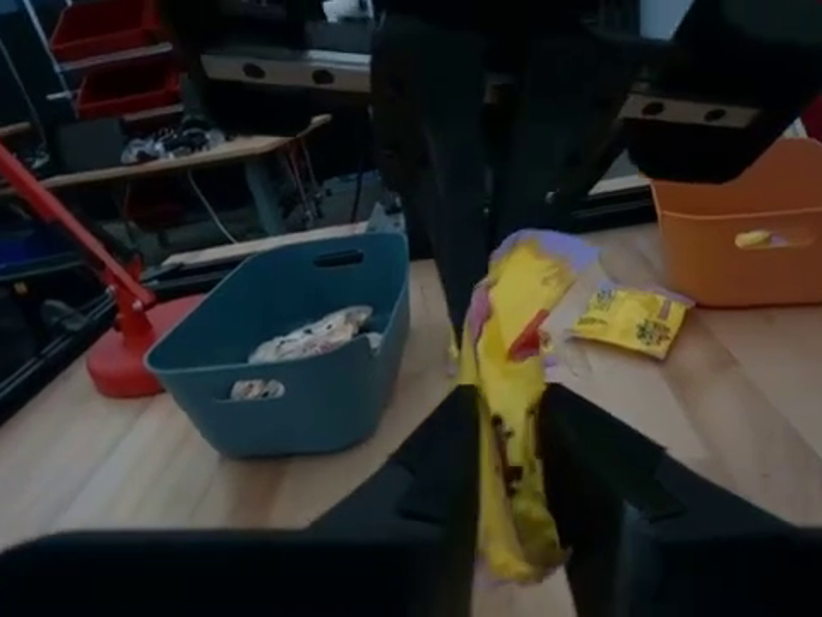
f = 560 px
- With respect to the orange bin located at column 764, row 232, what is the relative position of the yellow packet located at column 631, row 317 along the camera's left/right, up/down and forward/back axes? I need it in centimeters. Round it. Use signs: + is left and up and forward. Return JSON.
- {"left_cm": 8, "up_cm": -6, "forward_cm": 3}
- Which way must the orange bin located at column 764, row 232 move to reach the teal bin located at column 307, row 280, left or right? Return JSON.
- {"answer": "left"}
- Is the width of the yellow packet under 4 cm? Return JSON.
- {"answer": false}
